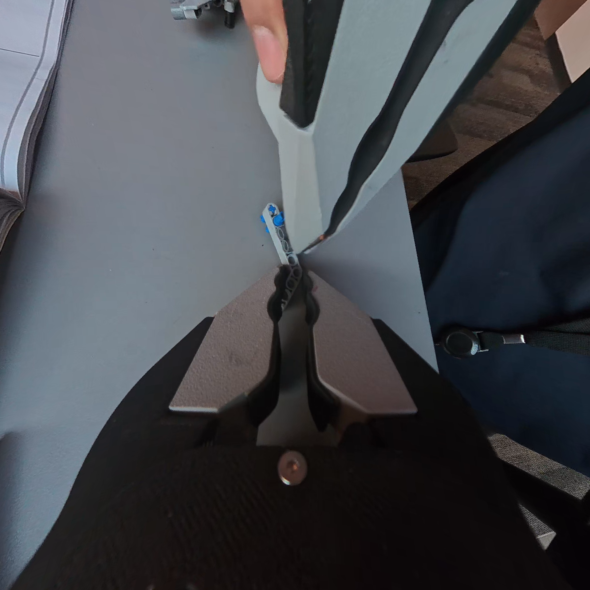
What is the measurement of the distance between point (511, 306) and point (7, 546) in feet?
1.115

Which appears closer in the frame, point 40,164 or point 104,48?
point 40,164

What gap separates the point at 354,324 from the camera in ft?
0.303

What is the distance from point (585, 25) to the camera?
1715 millimetres

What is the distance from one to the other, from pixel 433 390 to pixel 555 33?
333.1 centimetres

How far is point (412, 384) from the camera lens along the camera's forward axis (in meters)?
0.071

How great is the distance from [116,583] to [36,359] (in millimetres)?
120

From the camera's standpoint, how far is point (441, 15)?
65 mm

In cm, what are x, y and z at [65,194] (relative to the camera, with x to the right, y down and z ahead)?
(-12.3, -5.4, 13.3)

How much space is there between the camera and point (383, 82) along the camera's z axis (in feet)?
0.219

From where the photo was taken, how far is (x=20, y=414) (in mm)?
107

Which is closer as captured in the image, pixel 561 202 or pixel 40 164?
pixel 40 164

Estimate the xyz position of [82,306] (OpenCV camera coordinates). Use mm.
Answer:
(-106, 6, 123)

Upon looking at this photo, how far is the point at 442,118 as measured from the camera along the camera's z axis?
91mm

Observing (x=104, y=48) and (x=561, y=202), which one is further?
(x=561, y=202)

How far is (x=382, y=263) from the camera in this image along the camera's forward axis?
0.176 metres

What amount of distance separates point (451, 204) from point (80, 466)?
1.134 ft

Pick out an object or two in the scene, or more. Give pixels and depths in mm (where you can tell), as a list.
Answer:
- grey worktop [127, 223]: 138 mm
- thin grey beam [281, 237]
